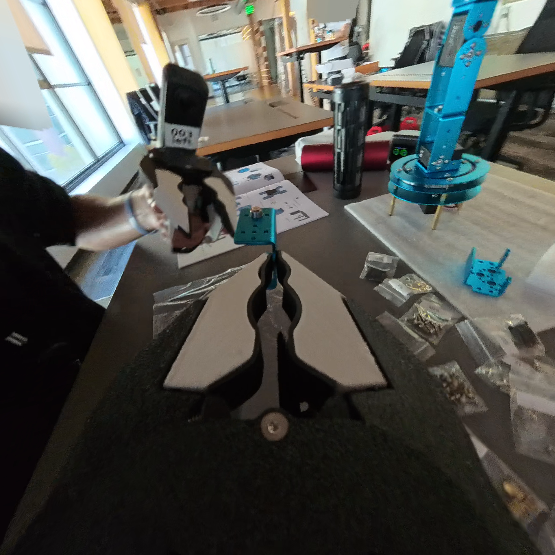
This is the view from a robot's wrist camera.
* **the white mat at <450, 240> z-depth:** 32.7 cm
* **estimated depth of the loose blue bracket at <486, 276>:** 27.1 cm
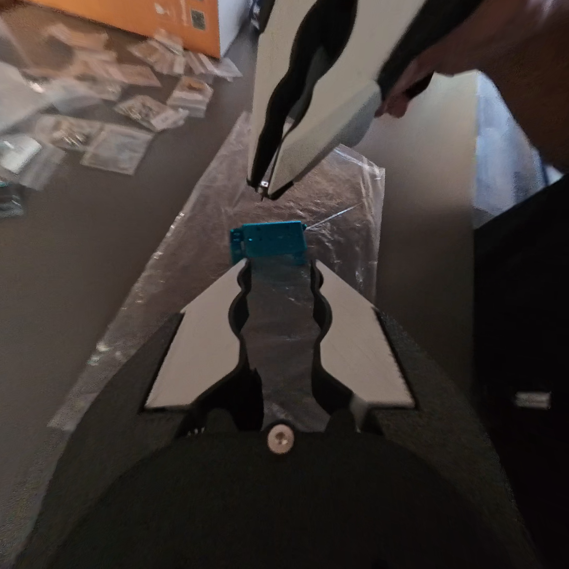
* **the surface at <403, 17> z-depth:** 8.7 cm
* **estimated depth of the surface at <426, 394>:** 6.5 cm
